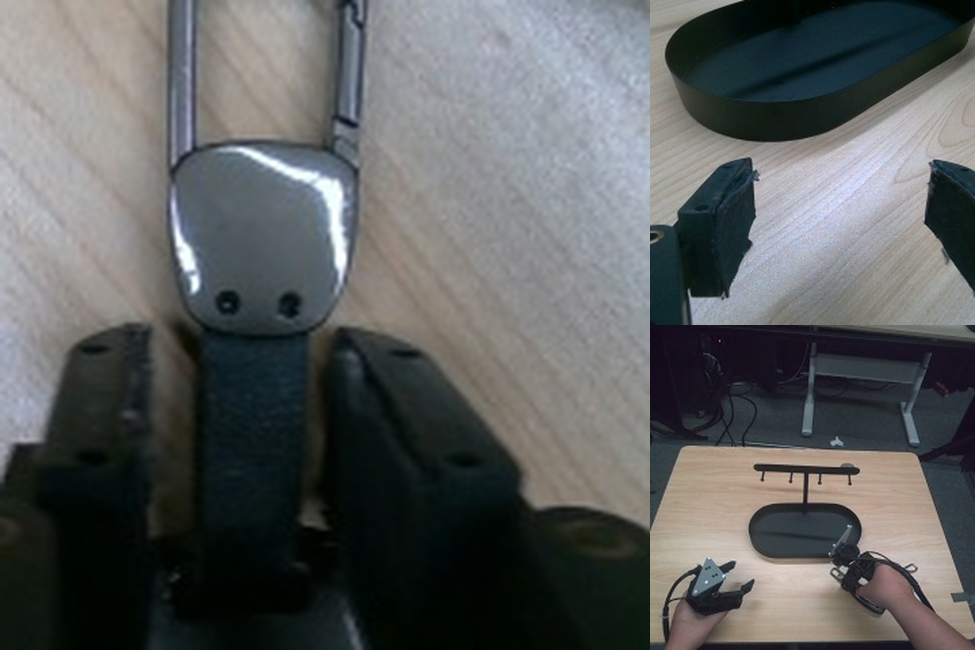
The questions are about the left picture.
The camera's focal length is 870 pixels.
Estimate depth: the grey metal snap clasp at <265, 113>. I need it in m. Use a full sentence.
The grey metal snap clasp at <265, 113> lies at roughly 0.103 m from the camera.
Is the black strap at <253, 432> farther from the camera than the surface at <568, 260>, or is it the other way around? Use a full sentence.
Given the black strap at <253, 432> and the surface at <568, 260>, the farther one from the lens is the surface at <568, 260>.
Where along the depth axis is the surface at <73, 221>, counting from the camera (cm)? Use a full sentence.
The surface at <73, 221> has a depth from the camera of 10.2 cm.
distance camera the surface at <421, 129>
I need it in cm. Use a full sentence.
From the lens, the surface at <421, 129> is about 10.6 cm away.
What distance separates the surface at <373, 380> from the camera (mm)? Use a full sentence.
Seen from the camera, the surface at <373, 380> lies at a depth of 86 mm.
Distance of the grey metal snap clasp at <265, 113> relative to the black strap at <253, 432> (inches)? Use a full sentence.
The real-world distance between the black strap at <253, 432> and the grey metal snap clasp at <265, 113> is approximately 1.5 in.
